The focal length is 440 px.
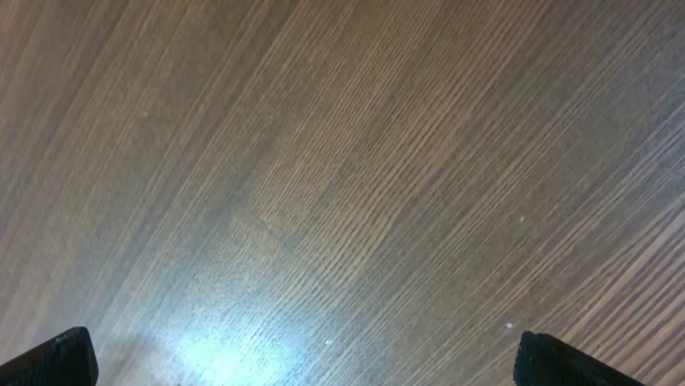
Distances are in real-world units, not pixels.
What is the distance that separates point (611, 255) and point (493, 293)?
0.225 feet

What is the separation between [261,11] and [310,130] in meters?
0.090

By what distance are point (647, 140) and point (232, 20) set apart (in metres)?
0.269

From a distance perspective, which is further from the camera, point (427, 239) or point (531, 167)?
point (427, 239)

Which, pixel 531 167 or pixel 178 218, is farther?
pixel 178 218

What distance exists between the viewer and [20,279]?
388mm

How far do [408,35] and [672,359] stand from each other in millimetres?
241

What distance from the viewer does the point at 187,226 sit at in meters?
0.333

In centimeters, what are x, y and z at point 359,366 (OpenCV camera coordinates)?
(1.1, 12.1, 30.7)

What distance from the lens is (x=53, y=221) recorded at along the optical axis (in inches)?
14.55

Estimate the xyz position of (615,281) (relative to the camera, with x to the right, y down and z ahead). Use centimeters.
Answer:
(15.6, 5.1, 26.1)

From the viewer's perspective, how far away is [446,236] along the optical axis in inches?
11.14

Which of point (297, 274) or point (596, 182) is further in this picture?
point (297, 274)

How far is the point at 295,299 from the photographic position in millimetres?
315

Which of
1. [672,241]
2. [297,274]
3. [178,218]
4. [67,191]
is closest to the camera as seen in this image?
[672,241]

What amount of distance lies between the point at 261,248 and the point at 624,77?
248 mm

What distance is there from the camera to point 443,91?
0.901ft

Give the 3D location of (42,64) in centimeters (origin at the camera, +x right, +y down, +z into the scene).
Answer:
(-25.5, -11.0, 35.6)

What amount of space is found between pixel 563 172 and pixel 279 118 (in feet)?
0.597

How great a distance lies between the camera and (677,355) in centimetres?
25.7

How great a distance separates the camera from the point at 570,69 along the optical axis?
0.838 feet

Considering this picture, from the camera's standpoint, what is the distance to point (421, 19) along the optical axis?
273 mm

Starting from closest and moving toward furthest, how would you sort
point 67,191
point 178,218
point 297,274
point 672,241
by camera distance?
point 672,241
point 297,274
point 178,218
point 67,191
